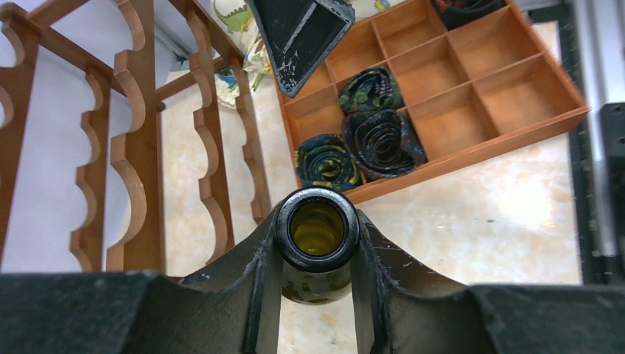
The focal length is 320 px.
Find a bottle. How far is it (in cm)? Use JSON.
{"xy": [318, 224], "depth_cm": 12.8}
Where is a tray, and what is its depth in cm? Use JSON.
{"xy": [493, 99], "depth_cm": 42.2}
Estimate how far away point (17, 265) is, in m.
0.468
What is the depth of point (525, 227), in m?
0.369
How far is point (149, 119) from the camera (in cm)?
29.8
